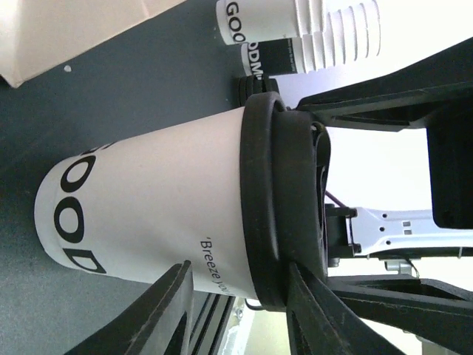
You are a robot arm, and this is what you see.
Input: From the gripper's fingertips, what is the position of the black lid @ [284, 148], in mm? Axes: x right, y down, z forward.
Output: (14, -43, -4)
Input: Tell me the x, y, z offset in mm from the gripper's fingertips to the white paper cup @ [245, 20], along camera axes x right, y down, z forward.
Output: (10, -254, 305)
